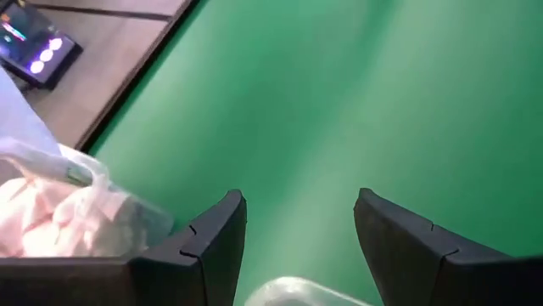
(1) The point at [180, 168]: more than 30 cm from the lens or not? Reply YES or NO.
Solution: YES
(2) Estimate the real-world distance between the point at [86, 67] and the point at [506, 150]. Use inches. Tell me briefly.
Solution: The distance of the point at [86, 67] from the point at [506, 150] is about 121.9 in.
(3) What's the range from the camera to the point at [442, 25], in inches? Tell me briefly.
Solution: The camera sees the point at [442, 25] at a depth of 15.5 in.
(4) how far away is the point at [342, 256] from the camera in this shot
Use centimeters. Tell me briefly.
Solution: The point at [342, 256] lies at roughly 31.3 cm from the camera.
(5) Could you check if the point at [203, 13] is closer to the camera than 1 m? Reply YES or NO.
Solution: YES
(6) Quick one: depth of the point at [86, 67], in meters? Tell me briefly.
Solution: The z-distance from the camera to the point at [86, 67] is 2.519 m.
